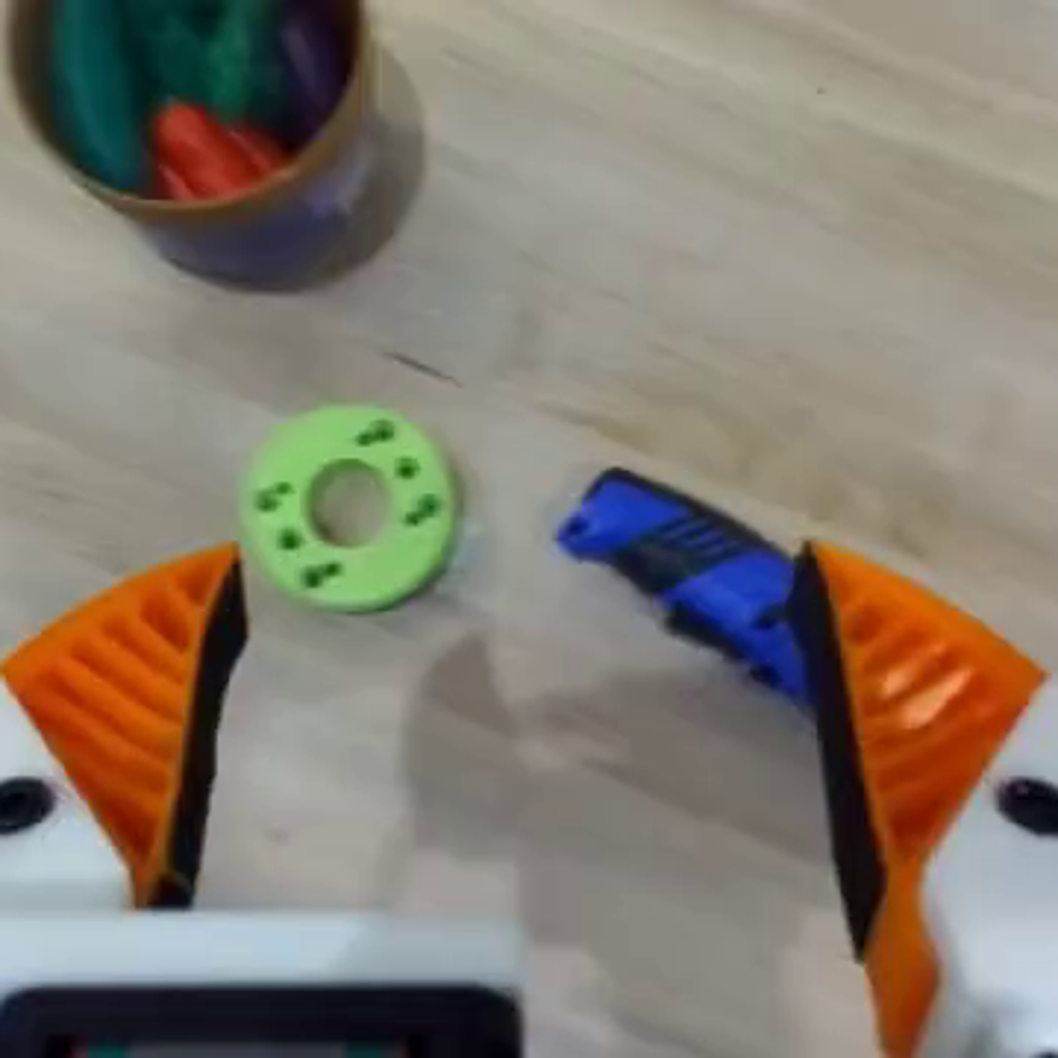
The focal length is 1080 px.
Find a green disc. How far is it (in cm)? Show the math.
Position in the image: (360, 577)
Edges: (242, 508), (456, 508)
Span in pixels = 456 - 242 = 214 px
Real span ~ 9.0 cm
Distance = focal length * real span / span in pixels = 1080 * 9.0 / 214 = 45.4 cm
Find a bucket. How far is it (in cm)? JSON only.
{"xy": [257, 236], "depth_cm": 41.9}
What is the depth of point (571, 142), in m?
0.50
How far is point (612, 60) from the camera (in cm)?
50.5
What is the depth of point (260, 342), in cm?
48.3
